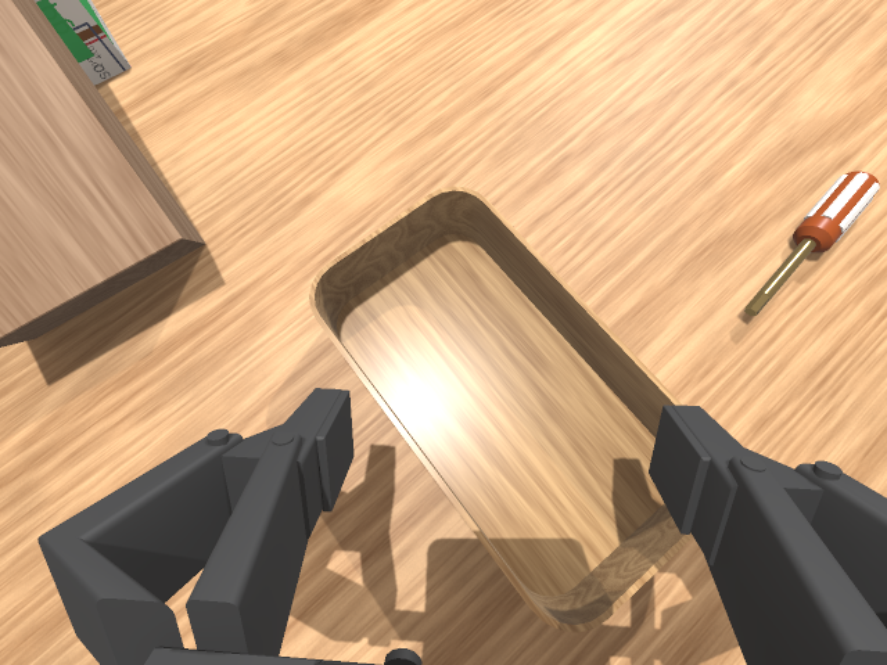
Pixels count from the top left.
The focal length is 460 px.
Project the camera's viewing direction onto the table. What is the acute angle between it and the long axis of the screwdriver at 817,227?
48 deg
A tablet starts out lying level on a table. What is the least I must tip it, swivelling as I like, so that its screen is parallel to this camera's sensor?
18 deg
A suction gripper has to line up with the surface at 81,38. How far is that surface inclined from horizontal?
90 deg
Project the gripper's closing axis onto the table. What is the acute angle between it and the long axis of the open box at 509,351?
49 deg
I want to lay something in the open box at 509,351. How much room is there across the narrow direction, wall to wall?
7.9 cm
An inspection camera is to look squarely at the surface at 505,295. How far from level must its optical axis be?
90 deg
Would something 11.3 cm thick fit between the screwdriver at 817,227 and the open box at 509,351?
nope
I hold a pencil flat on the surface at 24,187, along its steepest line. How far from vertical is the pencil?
60 deg
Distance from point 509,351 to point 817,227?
14.6 cm
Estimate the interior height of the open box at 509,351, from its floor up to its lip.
3.5 cm
